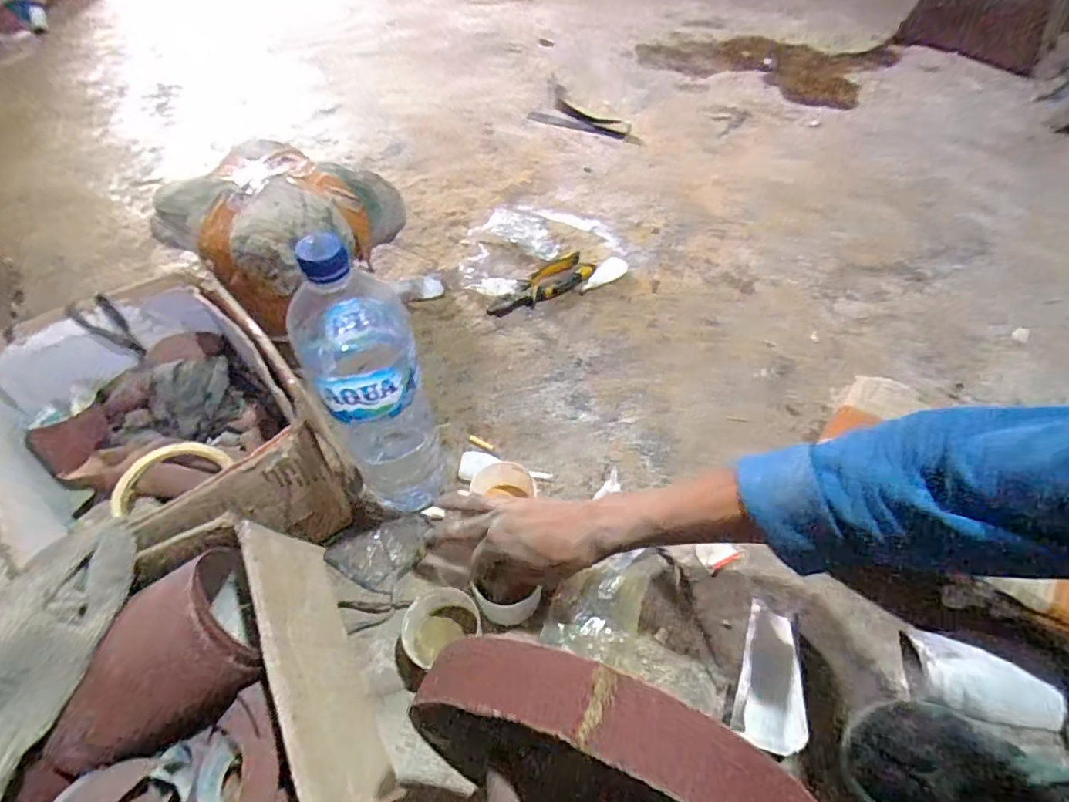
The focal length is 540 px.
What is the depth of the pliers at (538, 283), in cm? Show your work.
Edges: (486, 311), (592, 263)
True span parallel to the image plane ≈ 16.5 cm
Apparent span = sqrt((592 - 486)^2 + (311 - 263)^2) = 116 px
Distance = focal length * true span / apparent span = 540 * 16.5 / 116 = 76.8 cm
